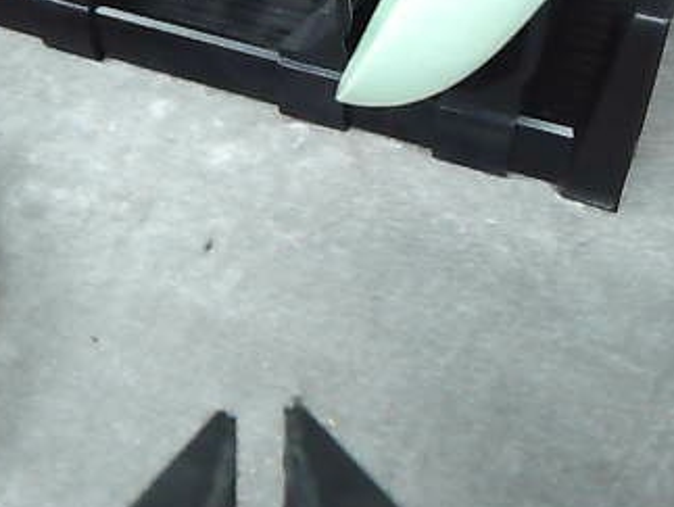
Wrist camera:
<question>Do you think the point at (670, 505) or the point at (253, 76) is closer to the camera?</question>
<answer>The point at (670, 505).</answer>
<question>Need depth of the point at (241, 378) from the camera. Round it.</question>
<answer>10 inches.</answer>
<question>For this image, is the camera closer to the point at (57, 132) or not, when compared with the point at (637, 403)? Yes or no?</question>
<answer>No.</answer>
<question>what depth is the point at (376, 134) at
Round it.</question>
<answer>12 inches.</answer>
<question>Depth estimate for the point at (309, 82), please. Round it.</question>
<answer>11 inches.</answer>
